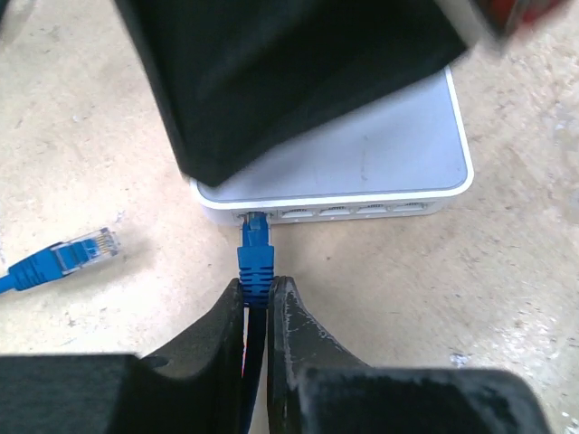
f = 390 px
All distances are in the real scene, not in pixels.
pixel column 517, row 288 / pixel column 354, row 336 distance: 2.6 inches
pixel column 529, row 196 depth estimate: 6.4 inches
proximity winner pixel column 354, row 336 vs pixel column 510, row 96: pixel column 354, row 336
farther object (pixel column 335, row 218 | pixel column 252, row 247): pixel column 335, row 218
